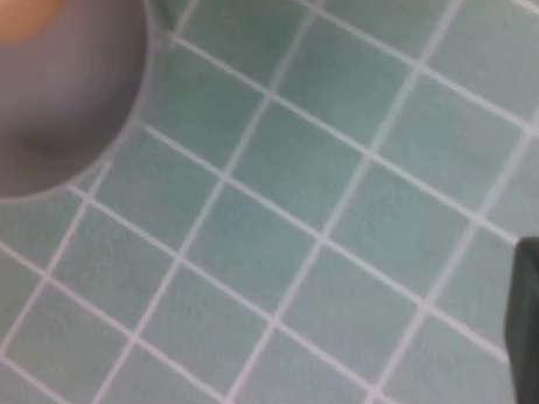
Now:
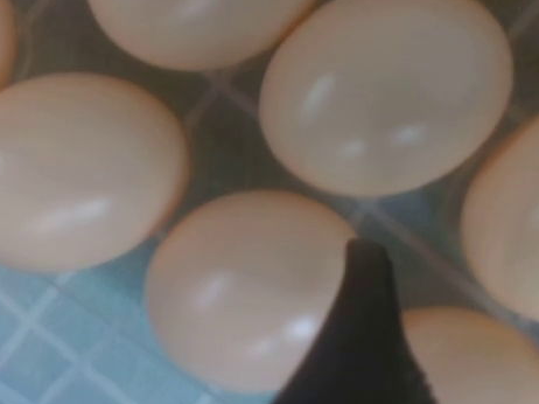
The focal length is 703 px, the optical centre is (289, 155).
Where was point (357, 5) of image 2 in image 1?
out of view
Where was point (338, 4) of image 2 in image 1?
out of view
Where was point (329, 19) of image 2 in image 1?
out of view
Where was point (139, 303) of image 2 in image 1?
out of view
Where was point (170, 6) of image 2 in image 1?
out of view
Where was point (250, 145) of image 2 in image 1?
out of view
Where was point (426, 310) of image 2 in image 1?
on the gripper
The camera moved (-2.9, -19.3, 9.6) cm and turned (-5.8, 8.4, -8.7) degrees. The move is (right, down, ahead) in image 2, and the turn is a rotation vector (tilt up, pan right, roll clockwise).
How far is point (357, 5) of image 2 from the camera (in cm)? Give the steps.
In image 1: out of view, so can't triangulate
Depth by eye ≈ 13.9 cm
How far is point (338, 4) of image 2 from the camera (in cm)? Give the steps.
In image 1: out of view, so can't triangulate
Depth by eye ≈ 14.2 cm
